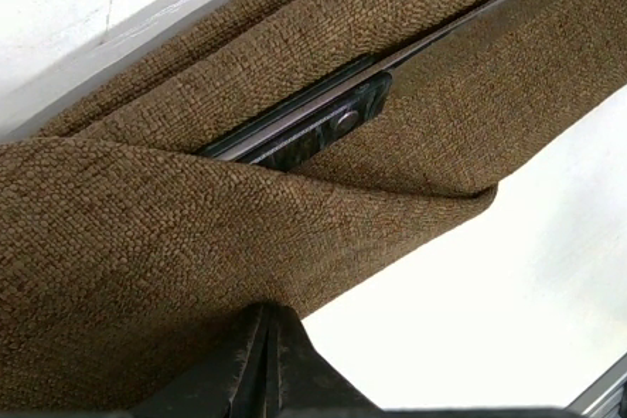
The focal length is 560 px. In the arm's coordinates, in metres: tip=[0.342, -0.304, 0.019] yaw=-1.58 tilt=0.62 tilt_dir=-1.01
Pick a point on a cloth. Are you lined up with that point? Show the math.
Cloth: pixel (91, 257)
Spot straight below the gripper: (254, 295)
Error right in the image ≈ -0.043 m
Error up in the image ≈ 0.040 m
Image right, in the arm's axes = (cos(yaw), sin(yaw)) = (cos(-1.58), sin(-1.58)) = (-0.009, -1.000)
Image up, in the arm's axes = (-sin(yaw), cos(yaw)) = (1.000, -0.009)
Move = error right * image right + error up * image up = -0.043 * (-0.009, -1.000) + 0.040 * (1.000, -0.009) = (0.040, 0.043) m
New position = tip + move = (0.342, -0.304) + (0.040, 0.043) = (0.382, -0.261) m
Distance to move = sqrt(0.040^2 + 0.043^2) = 0.059 m
Lined up (within 0.02 m)? 0.059 >= 0.02, so no
